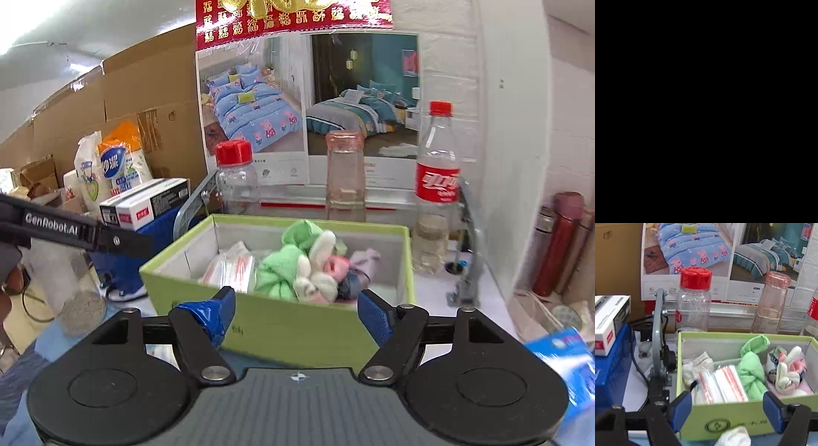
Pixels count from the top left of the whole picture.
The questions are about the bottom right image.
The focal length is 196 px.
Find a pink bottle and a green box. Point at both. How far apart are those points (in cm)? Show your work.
Pink bottle: at (771, 302), depth ~ 38.0 cm
Green box: at (738, 422), depth ~ 24.7 cm
Difference in the image plane ~ 20.4 cm
Depth difference = 38.0 - 24.7 = 13.3 cm
Total distance = sqrt(difference in the image plane**2 + depth difference**2) = sqrt(20.4**2 + 13.3**2) = 24.4 cm
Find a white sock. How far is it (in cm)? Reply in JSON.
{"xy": [734, 438], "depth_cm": 22.7}
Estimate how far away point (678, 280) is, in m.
0.408
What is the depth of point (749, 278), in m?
0.458
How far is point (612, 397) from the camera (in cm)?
24.0
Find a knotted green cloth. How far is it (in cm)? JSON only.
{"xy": [751, 367], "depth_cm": 32.9}
